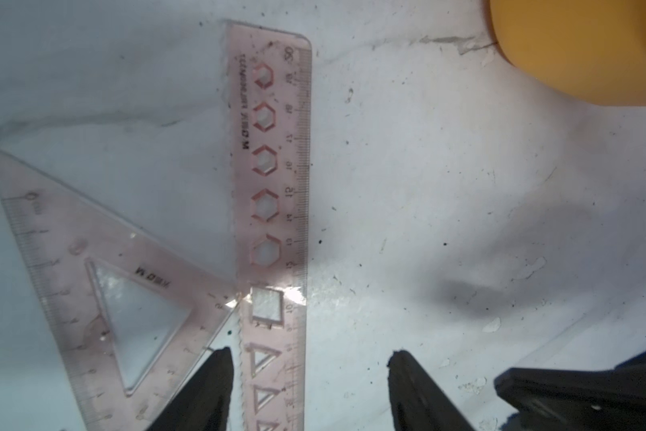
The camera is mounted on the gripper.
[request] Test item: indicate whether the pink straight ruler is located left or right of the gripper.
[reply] Left!
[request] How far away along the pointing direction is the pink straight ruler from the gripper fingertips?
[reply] Still 0.038 m.
